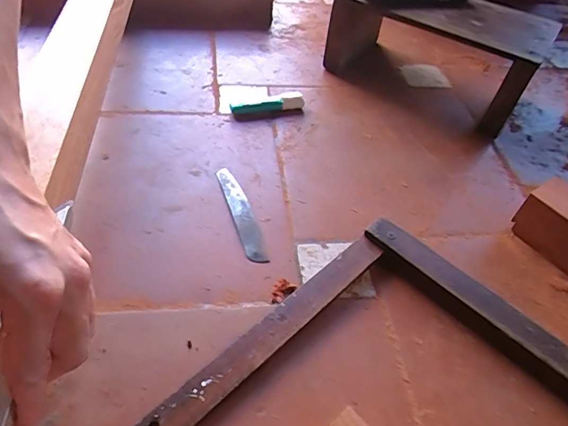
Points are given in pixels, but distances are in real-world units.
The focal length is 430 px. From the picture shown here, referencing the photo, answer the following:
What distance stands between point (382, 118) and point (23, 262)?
51.1cm

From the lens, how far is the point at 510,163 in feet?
1.982

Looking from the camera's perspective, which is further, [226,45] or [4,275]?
[226,45]

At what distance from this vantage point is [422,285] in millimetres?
414

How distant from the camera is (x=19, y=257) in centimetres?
20.6

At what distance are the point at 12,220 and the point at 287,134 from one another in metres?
0.400

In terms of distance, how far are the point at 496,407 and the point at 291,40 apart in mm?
617

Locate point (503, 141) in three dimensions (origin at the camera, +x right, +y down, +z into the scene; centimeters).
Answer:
(30.9, -10.0, 61.7)

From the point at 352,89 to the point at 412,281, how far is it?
1.161 ft

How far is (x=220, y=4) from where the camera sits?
81.1 cm

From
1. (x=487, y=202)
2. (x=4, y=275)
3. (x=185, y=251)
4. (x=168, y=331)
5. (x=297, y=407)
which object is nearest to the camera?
(x=4, y=275)

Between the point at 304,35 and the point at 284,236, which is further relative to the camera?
the point at 304,35

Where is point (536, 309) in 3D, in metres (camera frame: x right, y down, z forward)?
(0.252, 0.096, 0.429)

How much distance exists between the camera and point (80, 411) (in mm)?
317

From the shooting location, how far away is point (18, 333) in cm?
20.7

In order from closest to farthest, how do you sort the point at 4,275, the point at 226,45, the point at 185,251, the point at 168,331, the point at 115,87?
the point at 4,275
the point at 168,331
the point at 185,251
the point at 115,87
the point at 226,45

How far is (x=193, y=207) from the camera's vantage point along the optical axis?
1.533ft

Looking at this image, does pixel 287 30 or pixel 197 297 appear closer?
pixel 197 297

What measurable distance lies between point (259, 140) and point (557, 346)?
0.387 meters

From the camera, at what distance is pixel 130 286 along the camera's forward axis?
0.392m

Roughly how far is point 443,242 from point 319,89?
304mm

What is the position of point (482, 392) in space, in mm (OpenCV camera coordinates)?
(168, 153, 362)

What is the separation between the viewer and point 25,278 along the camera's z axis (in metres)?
0.203
